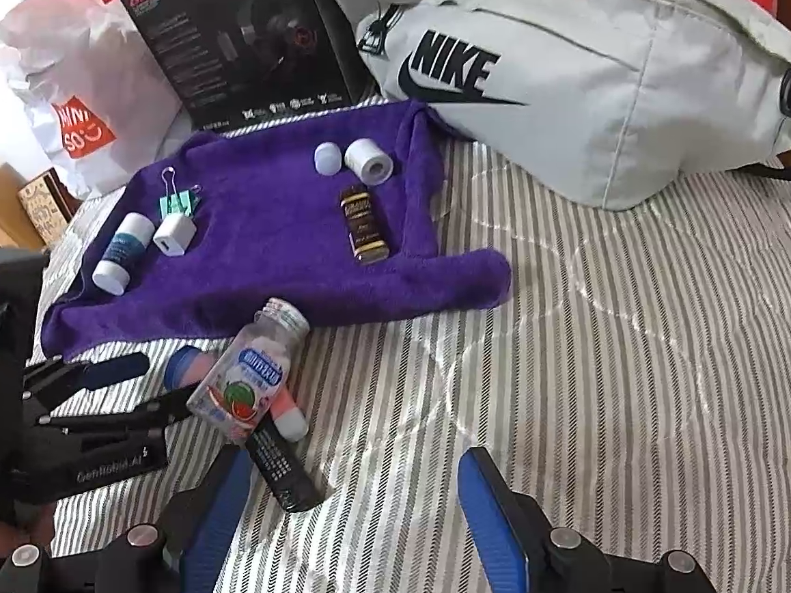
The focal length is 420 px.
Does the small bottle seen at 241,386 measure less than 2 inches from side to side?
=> Yes
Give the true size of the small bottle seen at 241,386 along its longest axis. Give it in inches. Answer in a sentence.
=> In real life, the small bottle seen at 241,386 is about 3.1 inches long.
